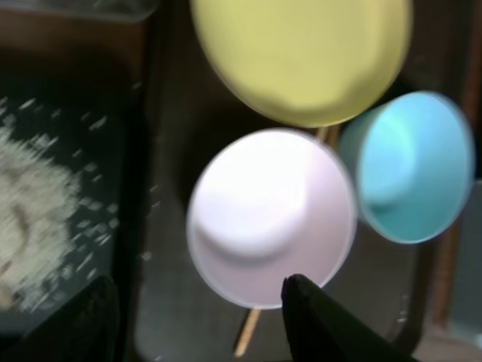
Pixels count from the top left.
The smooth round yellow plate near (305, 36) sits 24.7 centimeters from the gripper's fingertips.
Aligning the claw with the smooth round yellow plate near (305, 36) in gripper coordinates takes 8.7 centimeters to the right and 4.6 centimeters up.
